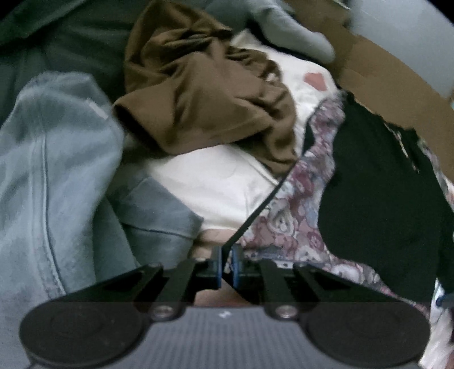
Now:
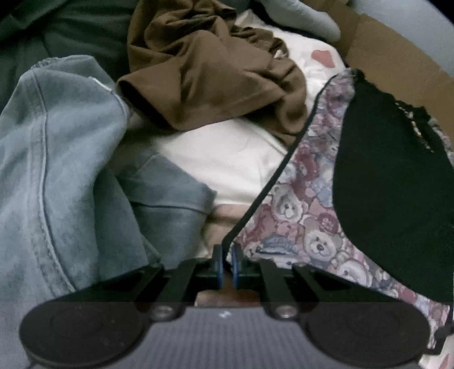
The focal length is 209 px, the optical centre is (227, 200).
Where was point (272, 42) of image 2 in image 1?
[266, 64]
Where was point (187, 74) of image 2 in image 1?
[181, 97]
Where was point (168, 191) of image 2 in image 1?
[158, 216]
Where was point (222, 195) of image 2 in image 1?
[209, 220]
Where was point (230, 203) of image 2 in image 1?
[217, 228]
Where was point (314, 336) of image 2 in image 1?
on the gripper
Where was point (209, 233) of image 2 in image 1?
[196, 255]
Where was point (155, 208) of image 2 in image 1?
[146, 231]
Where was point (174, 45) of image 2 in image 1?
[170, 66]
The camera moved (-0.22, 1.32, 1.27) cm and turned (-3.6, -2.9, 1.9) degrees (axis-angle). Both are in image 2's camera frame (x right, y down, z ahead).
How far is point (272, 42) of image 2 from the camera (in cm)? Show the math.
Same point in image 1: (266, 64)
Lens distortion: too large to triangulate
Depth ≈ 31.3 cm
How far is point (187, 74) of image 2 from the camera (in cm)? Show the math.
Same point in image 1: (181, 97)
Lens distortion: too large to triangulate
Depth ≈ 24.6 cm
